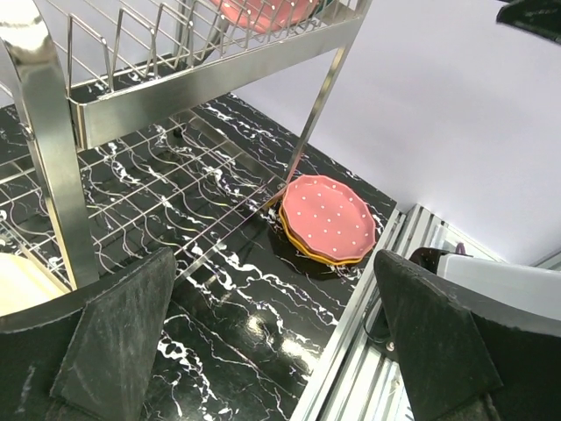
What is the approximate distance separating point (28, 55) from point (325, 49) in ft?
0.986

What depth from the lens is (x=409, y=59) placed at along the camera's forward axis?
2.190ft

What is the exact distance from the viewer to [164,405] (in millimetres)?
412

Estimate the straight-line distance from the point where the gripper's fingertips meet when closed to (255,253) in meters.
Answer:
0.450

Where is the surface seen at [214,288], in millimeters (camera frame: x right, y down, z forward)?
(-104, 115, 528)

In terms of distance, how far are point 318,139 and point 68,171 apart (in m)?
0.718

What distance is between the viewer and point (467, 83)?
25.34 inches

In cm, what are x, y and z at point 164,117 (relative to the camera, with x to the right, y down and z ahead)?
(-7.7, -6.2, 22.2)

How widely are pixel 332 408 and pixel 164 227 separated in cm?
37.6

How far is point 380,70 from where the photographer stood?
2.311 feet

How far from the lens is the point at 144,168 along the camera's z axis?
24.78 inches

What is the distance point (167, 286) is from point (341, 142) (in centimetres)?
75.7

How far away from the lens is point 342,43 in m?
0.400

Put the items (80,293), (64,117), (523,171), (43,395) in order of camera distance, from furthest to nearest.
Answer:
(523,171) → (64,117) → (80,293) → (43,395)

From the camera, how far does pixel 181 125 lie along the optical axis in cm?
73.0

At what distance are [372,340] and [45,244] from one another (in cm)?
51.6

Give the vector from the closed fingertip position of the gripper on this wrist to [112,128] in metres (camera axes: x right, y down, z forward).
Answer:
(-0.094, -0.068, 0.043)

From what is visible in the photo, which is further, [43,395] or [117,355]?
[117,355]

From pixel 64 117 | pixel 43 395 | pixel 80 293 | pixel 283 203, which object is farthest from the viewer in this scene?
pixel 283 203

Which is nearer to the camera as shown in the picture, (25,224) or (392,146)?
(25,224)

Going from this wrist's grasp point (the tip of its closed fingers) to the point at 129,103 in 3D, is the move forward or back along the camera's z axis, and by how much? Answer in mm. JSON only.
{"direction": "forward", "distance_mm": 40}

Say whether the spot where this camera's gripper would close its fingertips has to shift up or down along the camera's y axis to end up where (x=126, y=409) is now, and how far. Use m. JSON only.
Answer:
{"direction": "down", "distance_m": 0.039}

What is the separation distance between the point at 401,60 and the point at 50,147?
26.53 inches

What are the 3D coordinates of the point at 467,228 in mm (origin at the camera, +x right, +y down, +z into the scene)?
(442, 35, 808)

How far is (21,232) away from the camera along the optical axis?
0.484m

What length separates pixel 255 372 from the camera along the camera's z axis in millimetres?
471

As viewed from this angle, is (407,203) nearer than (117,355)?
No
